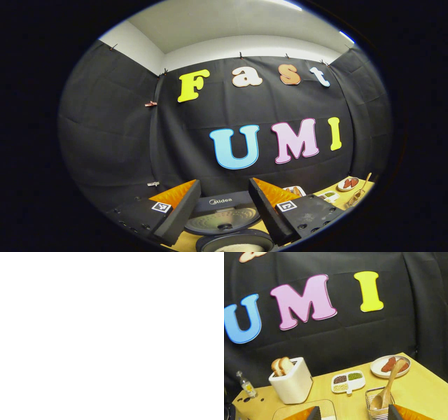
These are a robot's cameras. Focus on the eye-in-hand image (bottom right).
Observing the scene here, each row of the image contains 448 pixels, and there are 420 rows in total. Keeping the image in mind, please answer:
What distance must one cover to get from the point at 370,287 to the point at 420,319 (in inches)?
18.63

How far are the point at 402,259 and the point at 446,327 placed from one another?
742 mm

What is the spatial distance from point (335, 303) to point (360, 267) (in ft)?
1.14

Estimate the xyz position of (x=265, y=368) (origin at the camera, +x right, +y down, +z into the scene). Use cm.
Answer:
(-45.8, 22.2, 76.1)

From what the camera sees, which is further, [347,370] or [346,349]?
[346,349]

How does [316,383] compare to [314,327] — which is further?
[314,327]

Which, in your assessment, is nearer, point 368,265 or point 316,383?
point 316,383

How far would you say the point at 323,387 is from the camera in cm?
60.0

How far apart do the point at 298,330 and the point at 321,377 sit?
1.075 ft

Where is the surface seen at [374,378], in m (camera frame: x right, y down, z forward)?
(0.169, 0.218, 0.563)

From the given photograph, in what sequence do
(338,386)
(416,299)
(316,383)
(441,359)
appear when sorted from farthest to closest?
1. (416,299)
2. (441,359)
3. (316,383)
4. (338,386)

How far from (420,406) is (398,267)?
1.07m

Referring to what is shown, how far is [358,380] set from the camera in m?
0.57

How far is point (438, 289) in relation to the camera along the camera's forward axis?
70.1cm

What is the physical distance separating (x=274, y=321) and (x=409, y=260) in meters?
1.15

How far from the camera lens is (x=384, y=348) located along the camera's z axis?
0.88 m

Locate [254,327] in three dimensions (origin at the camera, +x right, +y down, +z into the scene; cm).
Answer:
(-50.0, -7.3, 72.4)

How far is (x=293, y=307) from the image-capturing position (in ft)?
2.44

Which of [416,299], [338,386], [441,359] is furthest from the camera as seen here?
[416,299]

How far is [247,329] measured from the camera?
0.71 m

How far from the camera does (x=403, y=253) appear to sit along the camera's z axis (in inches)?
34.12

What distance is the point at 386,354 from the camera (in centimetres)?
88.9

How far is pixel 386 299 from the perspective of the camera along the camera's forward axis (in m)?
0.85
